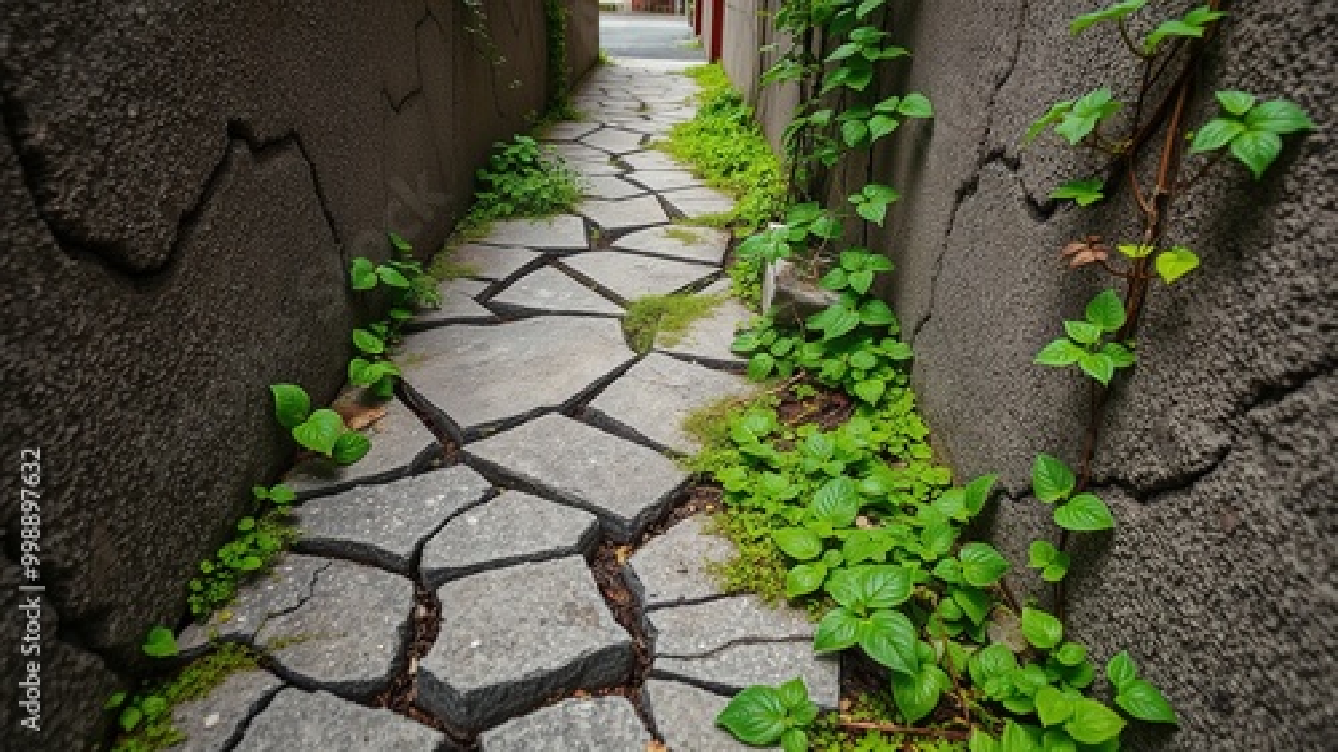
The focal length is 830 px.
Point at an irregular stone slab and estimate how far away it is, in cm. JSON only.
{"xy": [512, 365], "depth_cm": 159.4}
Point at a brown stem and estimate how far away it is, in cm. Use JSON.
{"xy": [905, 729], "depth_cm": 93.1}
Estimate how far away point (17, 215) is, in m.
0.806
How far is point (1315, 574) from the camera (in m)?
0.683
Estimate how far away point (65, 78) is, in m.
0.848
